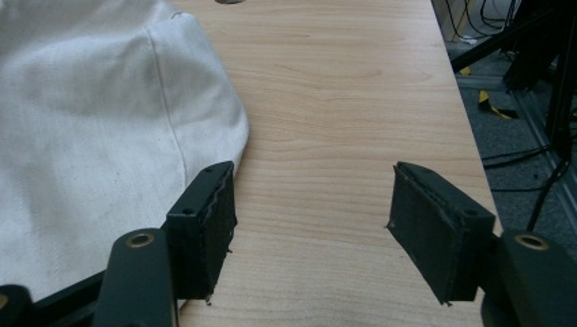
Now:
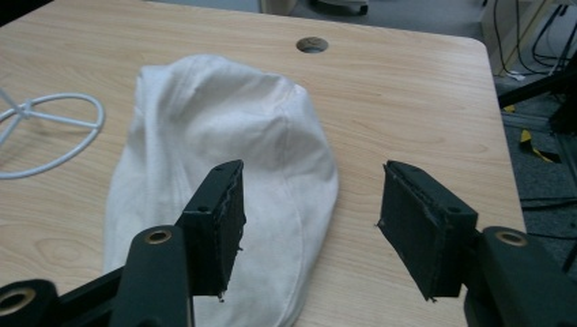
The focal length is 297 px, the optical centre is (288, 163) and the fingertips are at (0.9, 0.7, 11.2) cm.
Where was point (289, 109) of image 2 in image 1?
[159, 31]
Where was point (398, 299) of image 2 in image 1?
[325, 259]
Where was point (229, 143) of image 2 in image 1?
[72, 78]
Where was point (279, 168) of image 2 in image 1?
[163, 113]
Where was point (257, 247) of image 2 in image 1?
[117, 210]
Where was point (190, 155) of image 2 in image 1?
[13, 99]
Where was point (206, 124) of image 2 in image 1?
[32, 54]
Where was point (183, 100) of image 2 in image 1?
out of view
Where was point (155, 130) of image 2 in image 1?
out of view
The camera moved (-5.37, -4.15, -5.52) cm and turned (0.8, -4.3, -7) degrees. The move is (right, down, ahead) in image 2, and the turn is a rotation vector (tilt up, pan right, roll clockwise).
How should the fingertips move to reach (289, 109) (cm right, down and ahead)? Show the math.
Same point in image 1: (159, 31)
Lens distortion: small
Corrected for the turn = (159, 31) rotated by (-0.8, 4.3, 7) degrees = (201, 27)
Parallax in x = 201 − 289 = -88 px
Pixels from centre = 201 − 288 = -87 px
Depth = (focal length × move right − pixels from centre × move ahead) / parallax = (297 × (-5.37) − (-87) × (-5.52)) / (-88) = (-1594.89 − 480.24) / (-88) = -2075.13 / (-88) = 23.6 cm
Right of the camera = (x − centre x) × depth / focal length = (289 − 288) × 23.6 / 297 = 0.1 cm
Down from the camera = (y − centre y) × depth / focal length = (109 − 163) × 23.6 / 297 = -4.3 cm
From the fingertips = (right, down, depth) − fingertips = (0.1, -4.3, 23.6) − (0.9, 0.7, 11.2) = (-0.8, -5.0, 12.4) cm
Between the fingers? no
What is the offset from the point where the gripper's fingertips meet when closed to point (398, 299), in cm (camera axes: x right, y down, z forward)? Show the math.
Same point in image 1: (325, 259)
Lens distortion: small
Corrected for the turn = (325, 259) rotated by (-0.8, 4.3, 7) degrees = (336, 270)
Parallax in x = 336 − 398 = -62 px
Pixels from centre = 336 − 288 = 48 px
Depth = (focal length × move right − pixels from centre × move ahead) / parallax = (297 × (-5.37) − 48 × (-5.52)) / (-62) = (-1594.89 − (-264.96)) / (-62) = -1329.93 / (-62) = 21.5 cm
Right of the camera = (x − centre x) × depth / focal length = (398 − 288) × 21.5 / 297 = 8.0 cm
Down from the camera = (y − centre y) × depth / focal length = (299 − 163) × 21.5 / 297 = 9.8 cm
From the fingertips = (right, down, depth) − fingertips = (8.0, 9.8, 21.5) − (0.9, 0.7, 11.2) = (7.1, 9.1, 10.3) cm
Between the fingers? no
